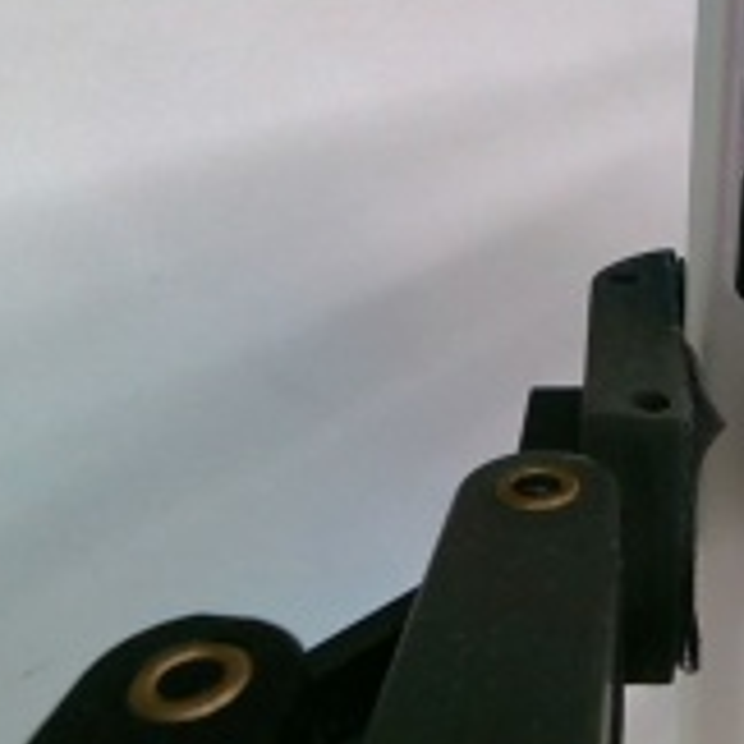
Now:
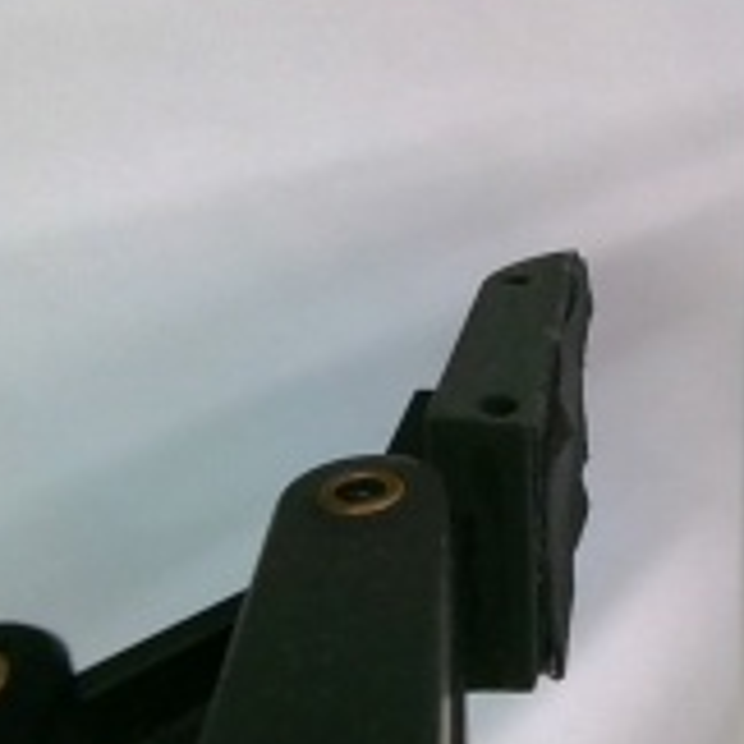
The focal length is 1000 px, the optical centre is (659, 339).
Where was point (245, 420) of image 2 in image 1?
[119, 361]
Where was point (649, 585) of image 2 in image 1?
hidden
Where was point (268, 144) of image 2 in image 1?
[147, 70]
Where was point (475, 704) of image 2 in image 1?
hidden
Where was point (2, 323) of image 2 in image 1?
out of view
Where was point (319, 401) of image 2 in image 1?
[201, 342]
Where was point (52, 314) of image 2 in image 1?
out of view
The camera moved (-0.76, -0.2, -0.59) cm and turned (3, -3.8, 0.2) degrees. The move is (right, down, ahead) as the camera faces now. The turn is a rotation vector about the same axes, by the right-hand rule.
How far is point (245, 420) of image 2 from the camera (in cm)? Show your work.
Match in image 1: (119, 361)
Lens distortion: small
Corrected for the turn = (119, 361) rotated by (-3, 3.8, -0.2) degrees = (201, 414)
Shift in x = 201 - 245 = -44 px
Pixels from centre = 201 - 659 = -458 px
Depth = (focal length · move right - pixels from centre · move ahead) / shift = (1000 · (-0.76) - (-458) · (-0.59)) / (-44) = (-760 - 270.22) / (-44) = -1030.22 / (-44) = 23.4 cm
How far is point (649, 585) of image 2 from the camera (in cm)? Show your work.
Match in image 1: hidden, so can't triangulate
Depth ≈ 26.1 cm
